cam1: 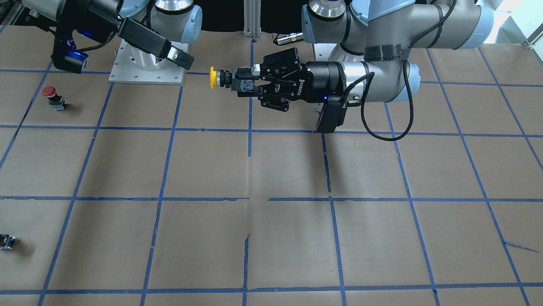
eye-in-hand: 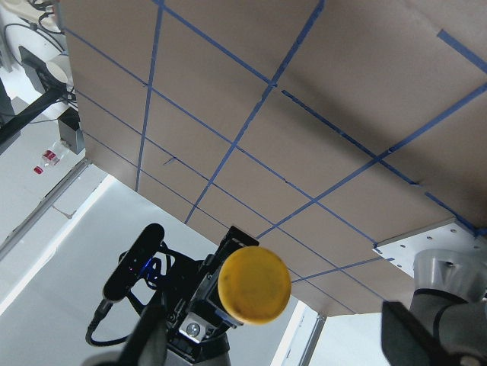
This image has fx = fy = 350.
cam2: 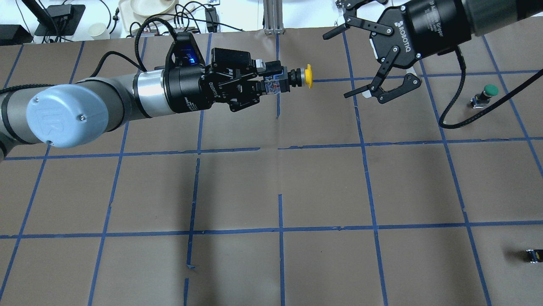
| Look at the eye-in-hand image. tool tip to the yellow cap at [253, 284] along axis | 0.01m |
